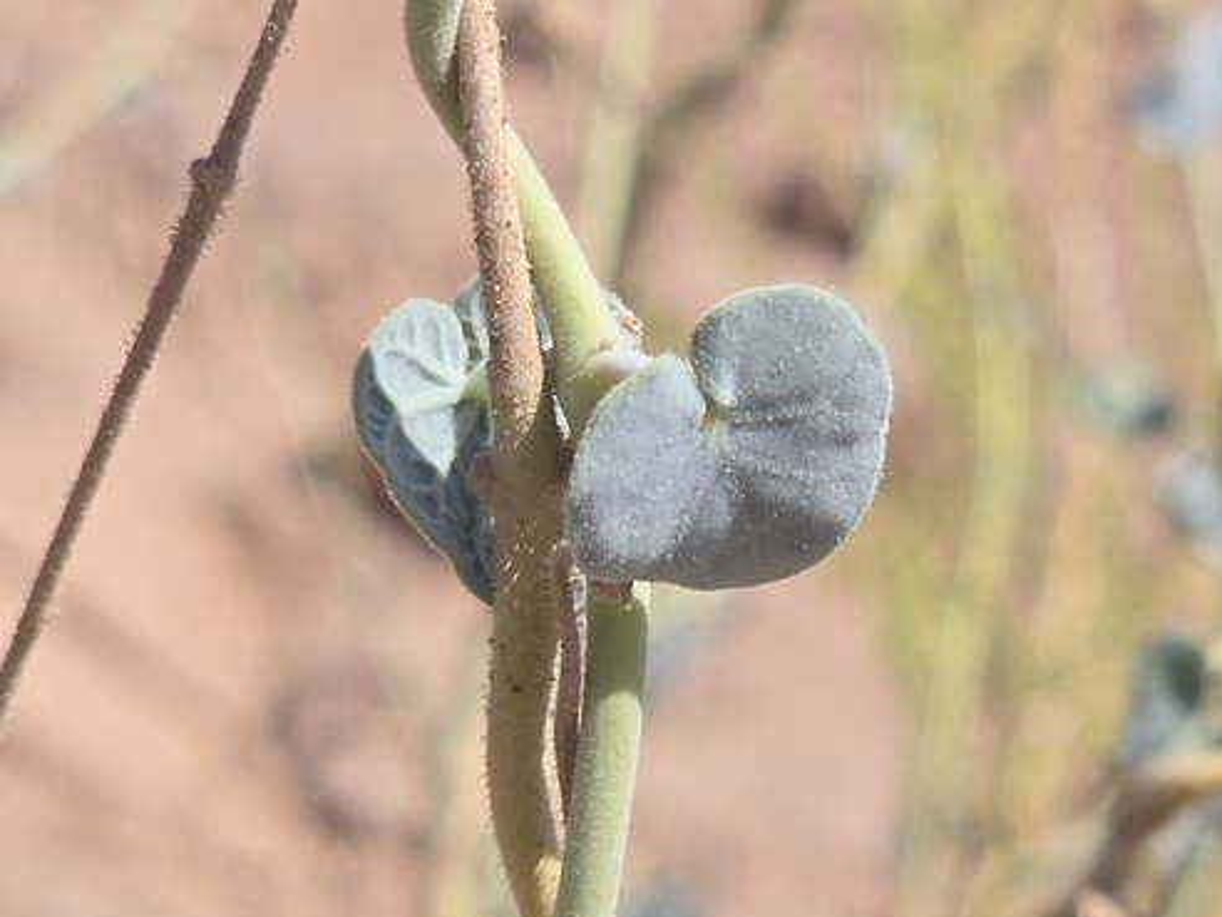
Input: What's the distance to the pair of round leaves at (651, 443) from the camera position?
Options: 14 inches | 7 inches | 3 inches | 29 inches
Output: 7 inches
Input: Compute the depth of the small pointed leaf at (430, 426) in camera coordinates.
Options: 2 inches | 3 inches | 8 inches | 5 inches
Output: 8 inches
Input: Need depth of the spot at (676, 431) from the camera.
Options: 3 inches | 7 inches | 4 inches | 2 inches
Output: 7 inches
